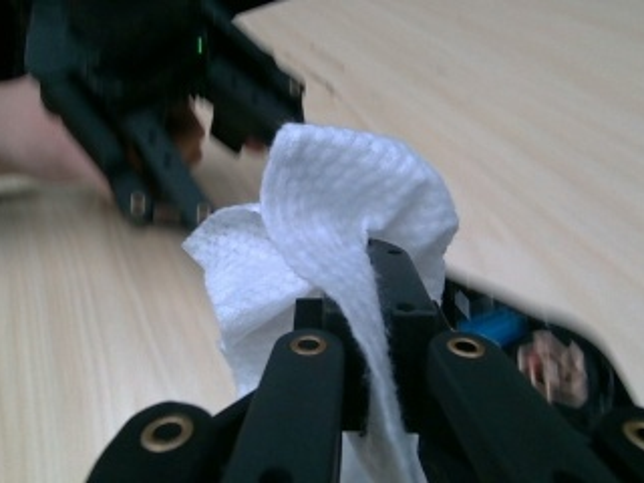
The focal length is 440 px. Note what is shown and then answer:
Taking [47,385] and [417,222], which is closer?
[417,222]

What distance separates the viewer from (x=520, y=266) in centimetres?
21.3

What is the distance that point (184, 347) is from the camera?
205 millimetres

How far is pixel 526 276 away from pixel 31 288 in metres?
0.260

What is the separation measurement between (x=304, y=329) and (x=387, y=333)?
0.015 meters

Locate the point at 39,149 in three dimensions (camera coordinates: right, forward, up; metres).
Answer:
(-0.128, 0.195, 0.041)

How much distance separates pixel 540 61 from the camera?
33.3 centimetres

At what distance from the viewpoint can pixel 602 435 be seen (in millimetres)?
53

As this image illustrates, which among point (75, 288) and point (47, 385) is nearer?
point (47, 385)

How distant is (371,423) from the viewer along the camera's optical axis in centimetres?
7.5

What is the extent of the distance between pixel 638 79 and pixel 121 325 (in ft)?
1.199

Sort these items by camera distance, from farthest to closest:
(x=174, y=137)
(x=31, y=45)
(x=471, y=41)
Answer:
1. (x=471, y=41)
2. (x=174, y=137)
3. (x=31, y=45)

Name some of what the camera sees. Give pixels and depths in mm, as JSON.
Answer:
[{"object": "white wipe", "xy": [343, 190], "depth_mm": 95}]

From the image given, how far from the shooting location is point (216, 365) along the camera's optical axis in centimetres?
19.7

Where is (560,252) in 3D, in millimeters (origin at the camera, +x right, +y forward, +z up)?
(117, 216, -5)

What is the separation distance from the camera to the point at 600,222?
22.5cm

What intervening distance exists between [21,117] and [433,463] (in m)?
0.223

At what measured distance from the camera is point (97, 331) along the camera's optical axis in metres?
0.216
